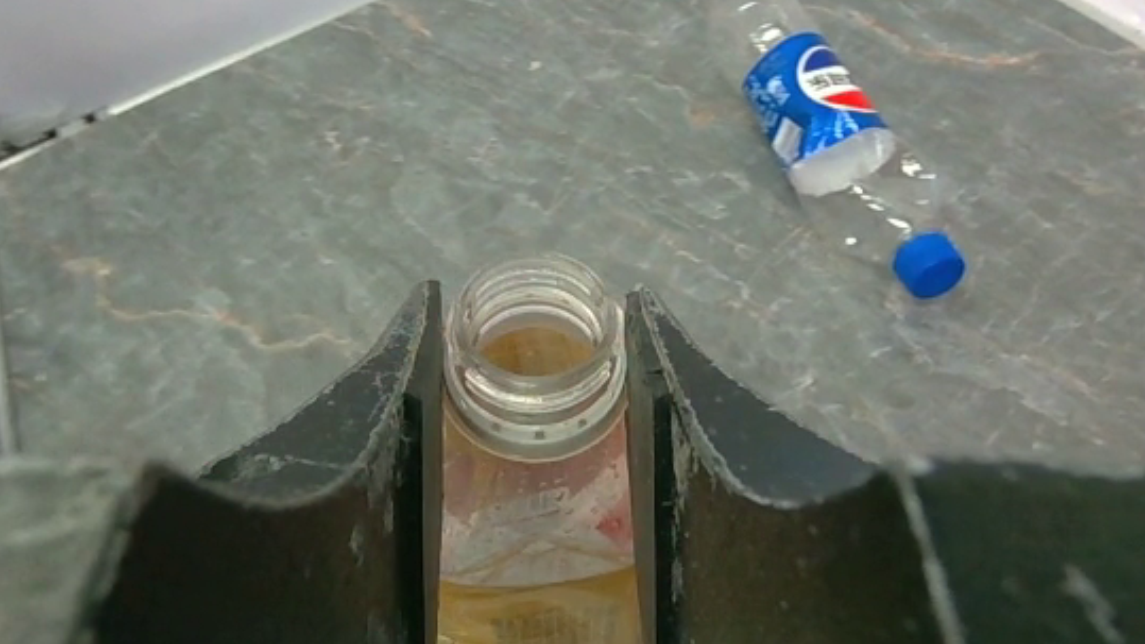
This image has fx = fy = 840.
**Between the Pepsi bottle and the blue cap at pixel 927,264, which is tinier in actual size?**
the blue cap

**Using the wrist camera's axes, express the position of the blue cap at pixel 927,264 relative to the Pepsi bottle at pixel 869,196 as left/right, up/down and forward/back distances.**
right: 0.3 centimeters; down: 3.3 centimeters; back: 6.4 centimeters

